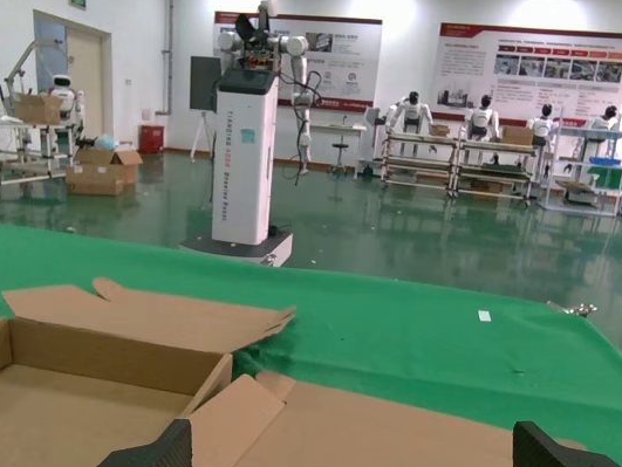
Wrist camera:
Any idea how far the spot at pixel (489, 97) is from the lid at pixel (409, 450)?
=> The real-world distance between the spot at pixel (489, 97) and the lid at pixel (409, 450) is approximately 6.64 m.
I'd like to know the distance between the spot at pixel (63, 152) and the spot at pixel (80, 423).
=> The spot at pixel (80, 423) lies at a distance from the spot at pixel (63, 152) of about 5.62 m.
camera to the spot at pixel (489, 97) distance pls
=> From the look of it, the spot at pixel (489, 97) is 6.25 m from the camera.
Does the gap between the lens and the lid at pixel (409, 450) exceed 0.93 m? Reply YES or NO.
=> NO
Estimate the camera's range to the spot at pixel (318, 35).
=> From the look of it, the spot at pixel (318, 35) is 6.46 m from the camera.
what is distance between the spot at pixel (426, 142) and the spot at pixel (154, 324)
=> The spot at pixel (426, 142) and the spot at pixel (154, 324) are 5.92 m apart.
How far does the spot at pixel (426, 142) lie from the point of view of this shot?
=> The spot at pixel (426, 142) has a depth from the camera of 6.05 m.
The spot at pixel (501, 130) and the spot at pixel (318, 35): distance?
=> In the real scene, the spot at pixel (501, 130) and the spot at pixel (318, 35) are separated by 2.85 m, point to point.
